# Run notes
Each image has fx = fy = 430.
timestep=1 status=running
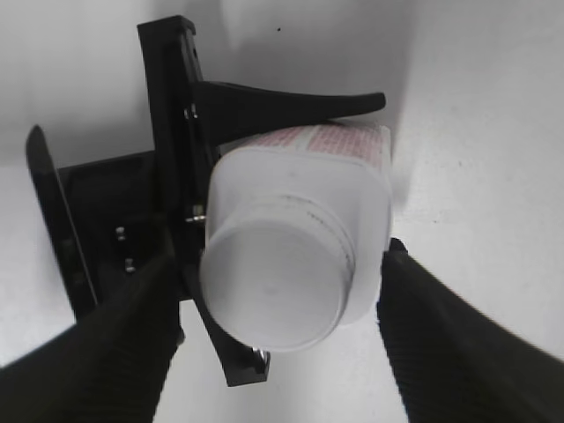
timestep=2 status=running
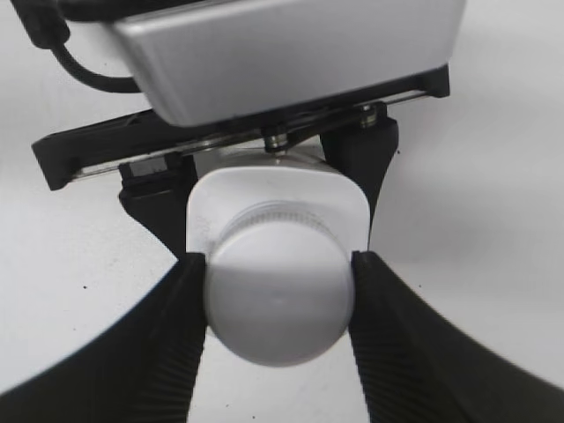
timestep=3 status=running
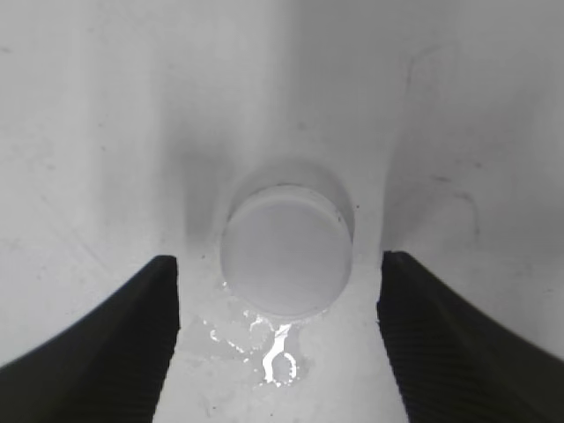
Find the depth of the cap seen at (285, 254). Somewhere near 12.8 centimeters.
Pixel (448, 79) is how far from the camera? Maybe 11.9 centimeters.
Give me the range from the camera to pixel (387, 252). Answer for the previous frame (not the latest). Pixel (387, 252) sits about 23.4 centimeters away.
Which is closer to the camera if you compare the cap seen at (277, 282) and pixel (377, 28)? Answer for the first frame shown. The cap seen at (277, 282) is closest.
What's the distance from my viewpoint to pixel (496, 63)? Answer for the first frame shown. That's 18.9 centimeters.
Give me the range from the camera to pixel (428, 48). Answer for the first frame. That's 19.3 centimeters.
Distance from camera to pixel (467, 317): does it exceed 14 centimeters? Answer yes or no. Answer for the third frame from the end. No.
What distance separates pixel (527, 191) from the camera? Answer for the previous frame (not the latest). 22.9 centimeters, roughly.
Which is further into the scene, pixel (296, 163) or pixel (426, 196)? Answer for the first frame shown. Looks like pixel (426, 196).
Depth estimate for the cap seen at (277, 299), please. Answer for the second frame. Somewhere near 10.4 centimeters.
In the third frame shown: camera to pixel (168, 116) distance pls Roughly 13.0 centimeters.
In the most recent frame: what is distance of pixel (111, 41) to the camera Roughly 12.5 centimeters.
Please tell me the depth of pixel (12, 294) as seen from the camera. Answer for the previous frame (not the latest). It's 23.9 centimeters away.
